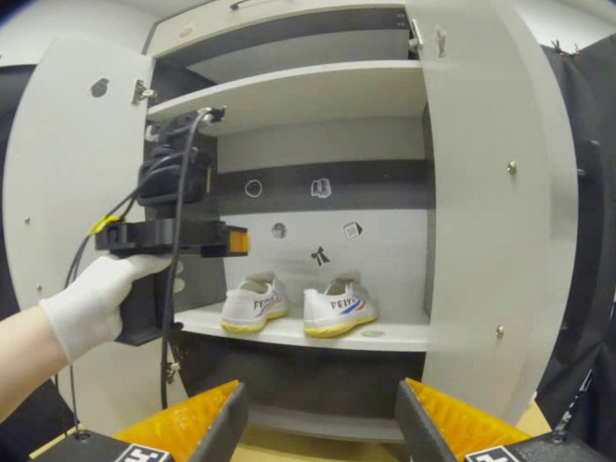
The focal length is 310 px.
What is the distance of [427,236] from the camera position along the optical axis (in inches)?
23.40

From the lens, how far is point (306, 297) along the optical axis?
44.3cm

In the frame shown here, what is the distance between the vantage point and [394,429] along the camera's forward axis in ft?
1.26

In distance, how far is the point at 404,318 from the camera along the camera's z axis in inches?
20.49

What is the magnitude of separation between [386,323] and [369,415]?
201mm

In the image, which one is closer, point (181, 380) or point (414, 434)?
point (414, 434)

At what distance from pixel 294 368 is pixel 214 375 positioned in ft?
0.62

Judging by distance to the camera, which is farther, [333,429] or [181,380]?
[181,380]

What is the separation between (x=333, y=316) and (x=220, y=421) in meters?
0.34

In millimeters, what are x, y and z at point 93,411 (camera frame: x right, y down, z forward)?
(-338, 289, 279)

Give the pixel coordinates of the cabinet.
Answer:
(290, 32)

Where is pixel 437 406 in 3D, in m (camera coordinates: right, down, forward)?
(0.059, 0.088, 0.103)

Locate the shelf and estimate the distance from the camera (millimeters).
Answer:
(373,336), 409 millimeters

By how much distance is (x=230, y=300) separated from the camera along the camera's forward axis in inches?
16.73

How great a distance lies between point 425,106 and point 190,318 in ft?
2.10

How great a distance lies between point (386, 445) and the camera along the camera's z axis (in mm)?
448

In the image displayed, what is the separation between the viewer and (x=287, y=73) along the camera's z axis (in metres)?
0.39

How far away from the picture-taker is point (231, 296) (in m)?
0.42
